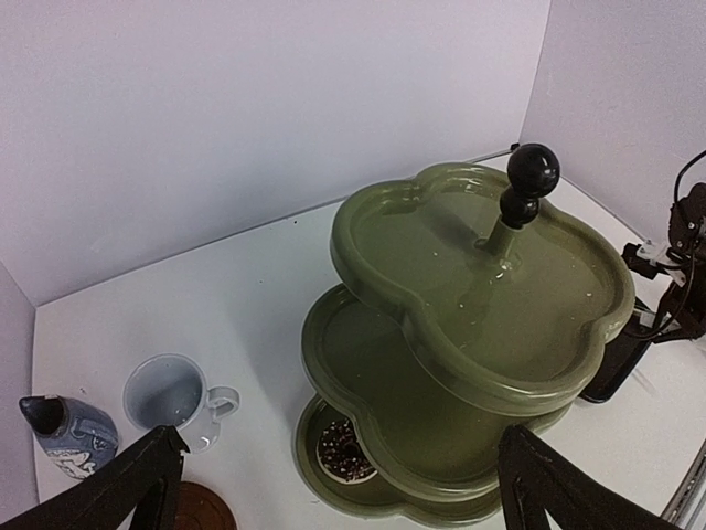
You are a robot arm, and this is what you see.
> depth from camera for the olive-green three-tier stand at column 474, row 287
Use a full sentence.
From the viewpoint of this photo, the olive-green three-tier stand at column 474, row 287 is 206 mm away.
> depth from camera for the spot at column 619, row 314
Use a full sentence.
From the viewpoint of this photo, the spot at column 619, row 314 is 183 mm away.
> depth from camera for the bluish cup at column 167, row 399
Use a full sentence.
From the viewpoint of this photo, the bluish cup at column 167, row 399 is 355 mm away.
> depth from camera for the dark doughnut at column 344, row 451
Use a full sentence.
From the viewpoint of this photo, the dark doughnut at column 344, row 451 is 336 mm away.
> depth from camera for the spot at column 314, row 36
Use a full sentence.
From the viewpoint of this photo, the spot at column 314, row 36 is 479 mm away.
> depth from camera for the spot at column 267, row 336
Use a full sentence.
From the viewpoint of this photo, the spot at column 267, row 336 is 474 mm away.
